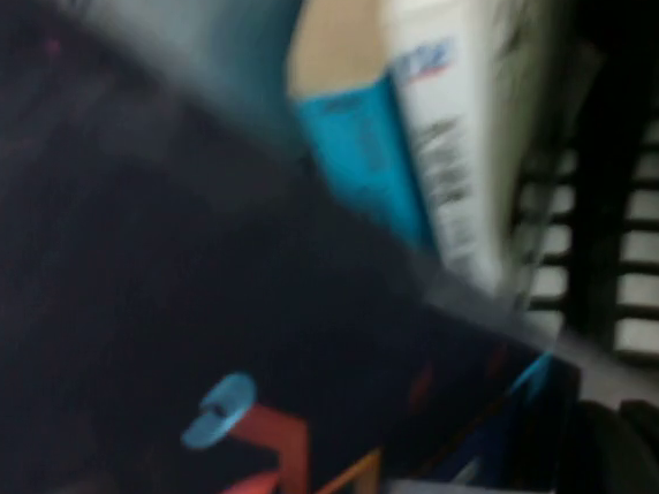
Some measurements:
- pixel (437, 192) depth: 16.3 centimeters.
- range pixel (491, 174) to pixel (440, 243): 3.3 centimeters.
- estimated 3D distance, pixel (611, 488) to pixel (479, 248): 10.9 centimeters.
- pixel (479, 248) depth (from camera): 19.2 centimeters.
- distance camera to pixel (491, 174): 16.3 centimeters.
- sensor-to-pixel (466, 164) distance: 15.2 centimeters.
- pixel (638, 347) depth (from camera): 34.6 centimeters.
- est. distance pixel (466, 164) to pixel (437, 192): 1.3 centimeters.
